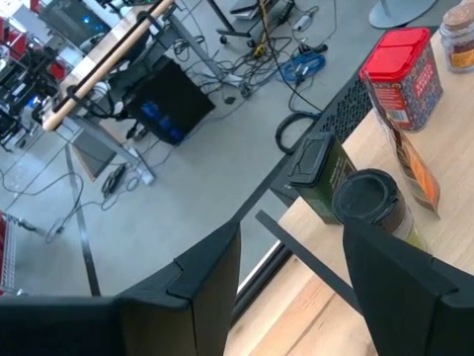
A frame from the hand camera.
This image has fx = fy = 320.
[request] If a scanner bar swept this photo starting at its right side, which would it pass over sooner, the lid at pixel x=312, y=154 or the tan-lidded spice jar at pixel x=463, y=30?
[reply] the tan-lidded spice jar
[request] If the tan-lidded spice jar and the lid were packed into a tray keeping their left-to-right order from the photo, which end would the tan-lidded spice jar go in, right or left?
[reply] right
